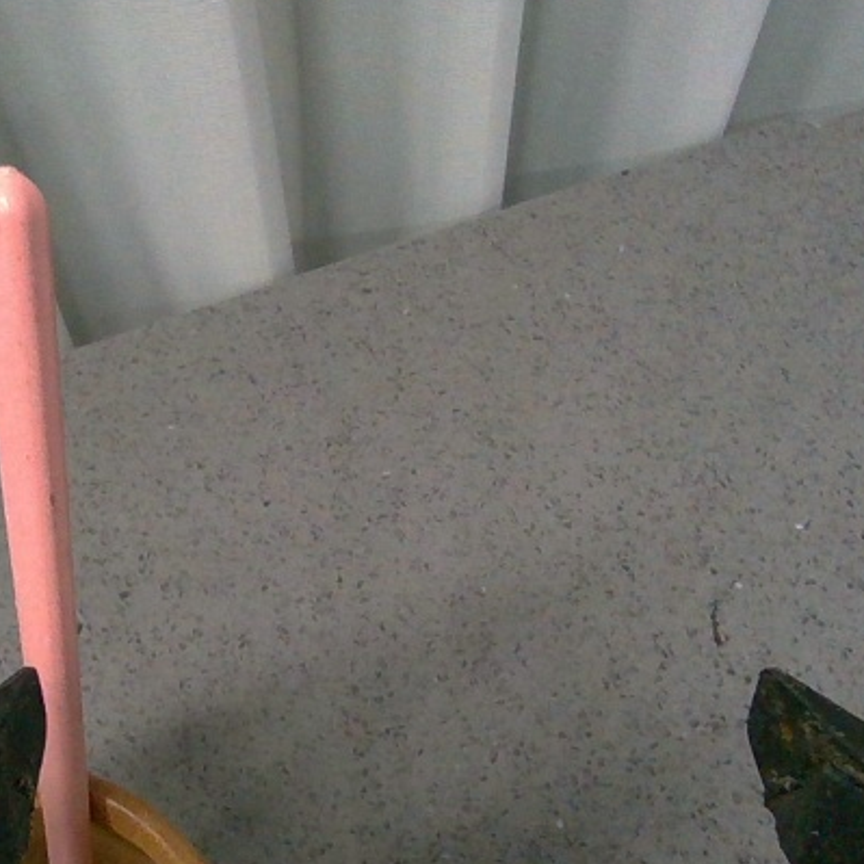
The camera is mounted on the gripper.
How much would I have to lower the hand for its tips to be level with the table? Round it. The tips are 17 centimeters up.
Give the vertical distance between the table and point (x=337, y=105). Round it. It's 4 centimeters up.
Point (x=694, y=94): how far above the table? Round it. Its height is 2 centimeters.
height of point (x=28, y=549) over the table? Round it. Its height is 17 centimeters.
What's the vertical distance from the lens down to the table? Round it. It's 26 centimeters up.
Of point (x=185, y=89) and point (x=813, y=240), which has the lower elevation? Point (x=813, y=240) is lower.
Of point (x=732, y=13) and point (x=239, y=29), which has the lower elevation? Point (x=732, y=13) is lower.
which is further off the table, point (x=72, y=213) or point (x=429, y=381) It's point (x=72, y=213).
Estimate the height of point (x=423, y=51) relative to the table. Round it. Its height is 7 centimeters.
